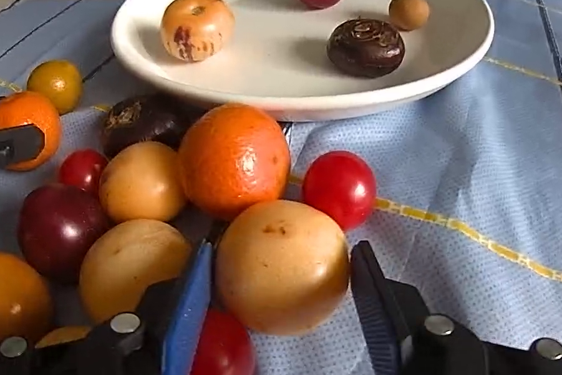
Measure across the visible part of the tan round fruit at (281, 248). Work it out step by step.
Actual span ≈ 4.4 cm
Endpoints: (281, 199), (281, 335)
Span in pixels = 335 − 199 = 136 px
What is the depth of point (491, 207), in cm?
15.4
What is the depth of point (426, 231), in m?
0.149
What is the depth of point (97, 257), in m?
0.119
